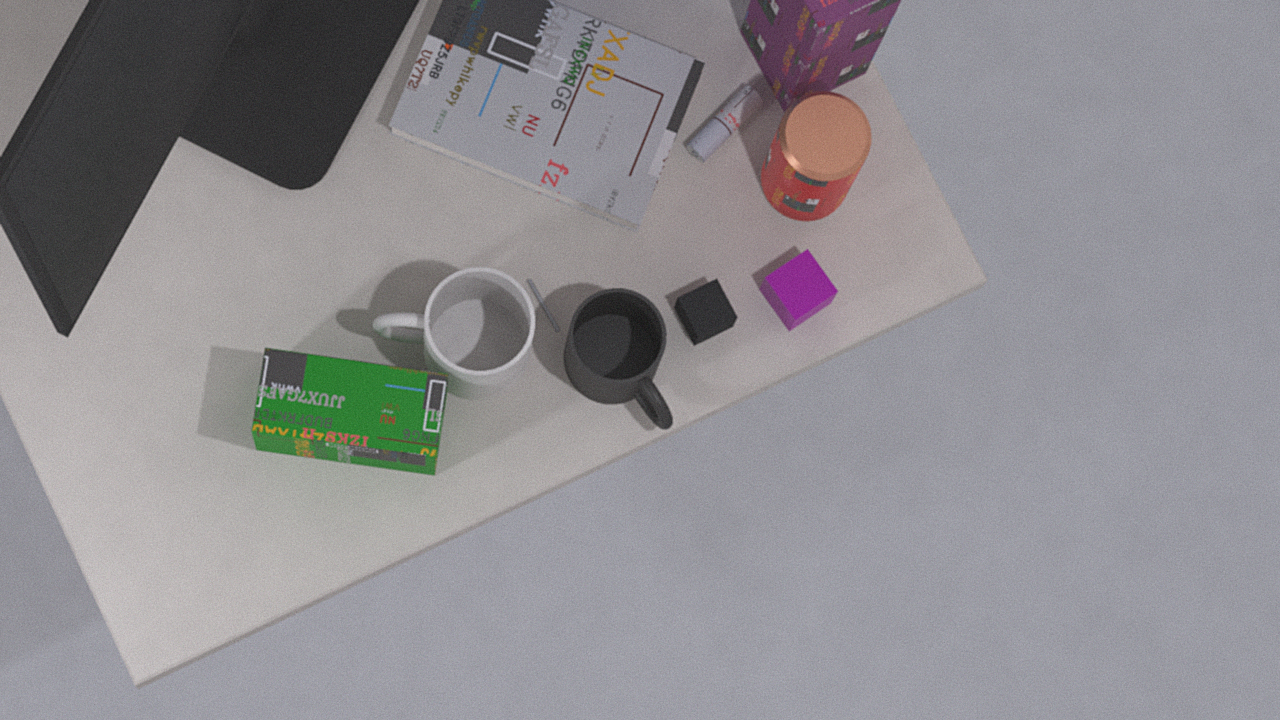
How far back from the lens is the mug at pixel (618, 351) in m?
2.22m.
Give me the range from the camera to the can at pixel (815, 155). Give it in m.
2.14m.
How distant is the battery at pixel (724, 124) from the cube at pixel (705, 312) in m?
0.15m.
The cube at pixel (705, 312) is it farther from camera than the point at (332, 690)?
No.
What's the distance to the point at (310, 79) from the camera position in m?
2.24m.
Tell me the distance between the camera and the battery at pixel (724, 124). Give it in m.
2.24m.
